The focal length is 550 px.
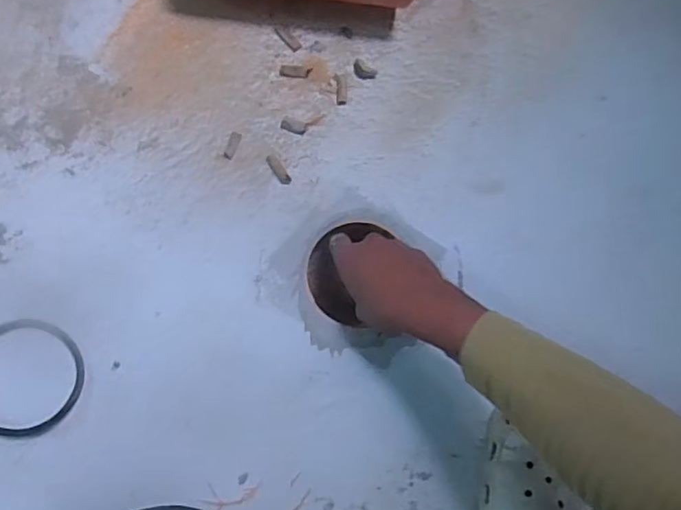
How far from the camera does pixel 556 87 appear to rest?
57.0cm

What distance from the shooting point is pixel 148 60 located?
0.526 meters

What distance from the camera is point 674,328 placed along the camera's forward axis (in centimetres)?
57.2

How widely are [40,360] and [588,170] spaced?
1.817 feet

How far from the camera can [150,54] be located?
52.8 centimetres

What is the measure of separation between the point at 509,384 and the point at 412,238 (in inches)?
7.77

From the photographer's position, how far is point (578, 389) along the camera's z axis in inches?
13.94

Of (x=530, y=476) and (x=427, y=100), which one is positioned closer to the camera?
(x=530, y=476)

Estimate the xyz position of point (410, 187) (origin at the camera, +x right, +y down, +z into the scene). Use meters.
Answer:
(0.069, -0.067, 0.547)

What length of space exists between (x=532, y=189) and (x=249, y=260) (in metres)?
0.290

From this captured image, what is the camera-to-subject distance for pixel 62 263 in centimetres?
50.2

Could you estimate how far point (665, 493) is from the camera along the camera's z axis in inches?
12.18

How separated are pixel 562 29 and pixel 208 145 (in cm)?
38.5

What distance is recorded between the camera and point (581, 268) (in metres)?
0.561

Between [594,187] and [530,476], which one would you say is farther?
[594,187]

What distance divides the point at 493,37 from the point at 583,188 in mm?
181

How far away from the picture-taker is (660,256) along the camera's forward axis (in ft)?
1.880

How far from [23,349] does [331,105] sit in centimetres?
36.5

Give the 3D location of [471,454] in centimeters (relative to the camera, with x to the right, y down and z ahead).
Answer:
(12.4, 18.9, 53.0)

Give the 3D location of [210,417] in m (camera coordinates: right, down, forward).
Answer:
(-0.120, 0.150, 0.508)

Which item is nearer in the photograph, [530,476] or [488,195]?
[530,476]
